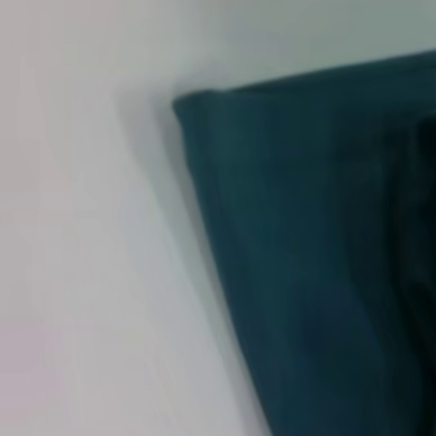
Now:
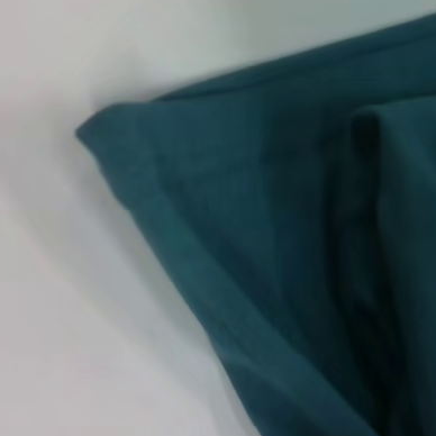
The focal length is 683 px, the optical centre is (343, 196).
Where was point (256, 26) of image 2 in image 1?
[330, 34]
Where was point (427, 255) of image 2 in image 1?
out of view
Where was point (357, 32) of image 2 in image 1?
[416, 49]
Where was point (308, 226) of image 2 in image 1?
[369, 217]
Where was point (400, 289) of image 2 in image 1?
out of view
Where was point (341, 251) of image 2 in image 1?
[398, 242]
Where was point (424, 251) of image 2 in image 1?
out of view
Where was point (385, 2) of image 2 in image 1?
out of view
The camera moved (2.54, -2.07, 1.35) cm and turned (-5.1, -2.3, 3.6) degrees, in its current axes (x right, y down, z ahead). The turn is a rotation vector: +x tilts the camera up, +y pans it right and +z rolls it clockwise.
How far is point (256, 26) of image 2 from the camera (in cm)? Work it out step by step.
Same point in image 1: (330, 34)
Lens distortion: small
With the camera's turn undone = (330, 34) rotated by (5.1, 2.3, -3.6) degrees = (345, -31)
Disparity in x = 345 - 256 = 89 px
Pixels from centre = 345 - 343 = 2 px
Depth = (focal length * move right - pixels from centre * move ahead) / disparity = (683 * 2.54 - 2 * 1.35) / 89 = (1734.82 - 2.7) / 89 = 1732.12 / 89 = 19.5 cm
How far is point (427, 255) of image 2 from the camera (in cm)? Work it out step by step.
Same point in image 1: out of view, so can't triangulate
Depth by eye ≈ 17.8 cm
